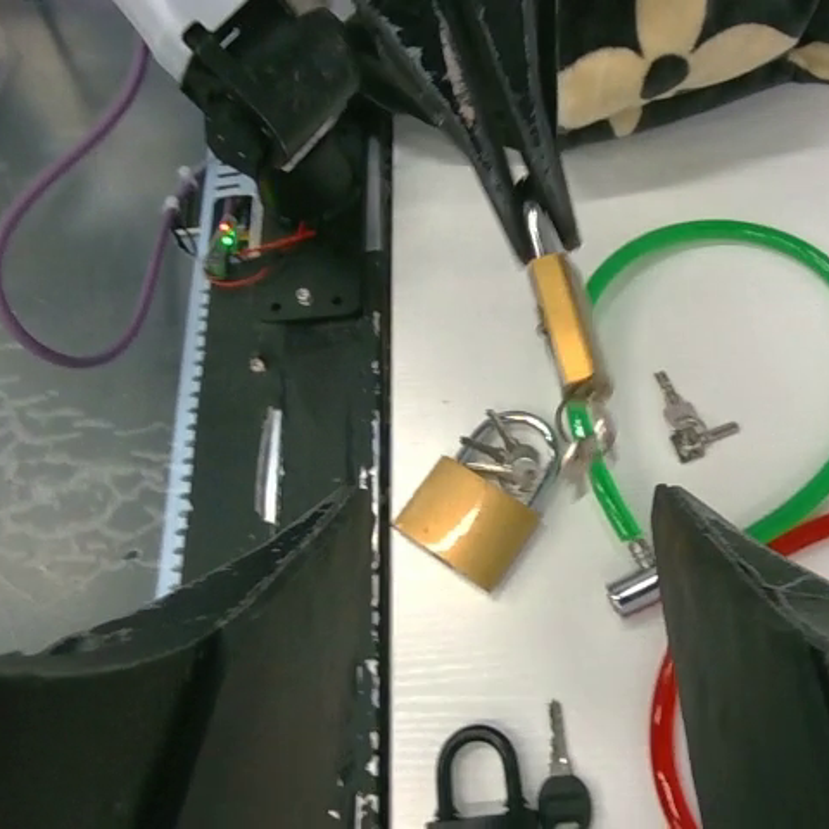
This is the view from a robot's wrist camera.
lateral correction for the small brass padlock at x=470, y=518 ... left
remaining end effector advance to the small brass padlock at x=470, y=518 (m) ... 0.134
